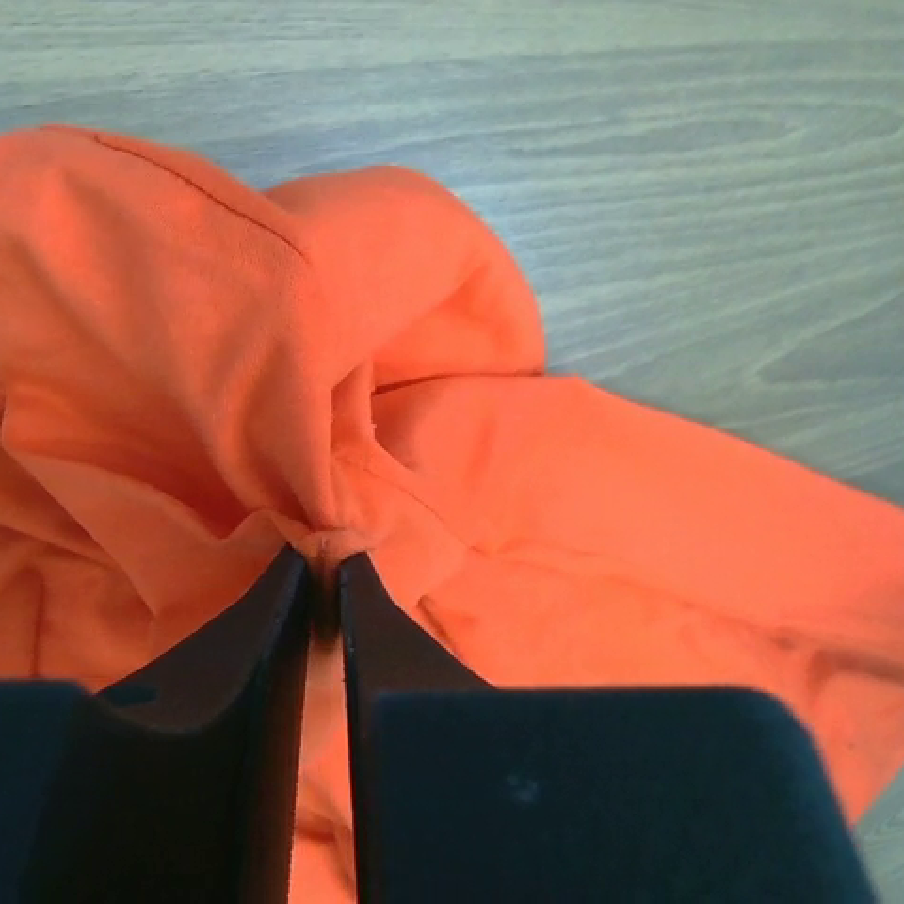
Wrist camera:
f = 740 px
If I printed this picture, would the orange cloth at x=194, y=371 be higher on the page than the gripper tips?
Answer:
Yes.
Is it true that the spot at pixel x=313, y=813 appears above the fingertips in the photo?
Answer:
No.
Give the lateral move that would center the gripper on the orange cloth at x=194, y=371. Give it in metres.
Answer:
Estimate: 0.026 m to the left.
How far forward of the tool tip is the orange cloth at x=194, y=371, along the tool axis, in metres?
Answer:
Still 0.030 m.
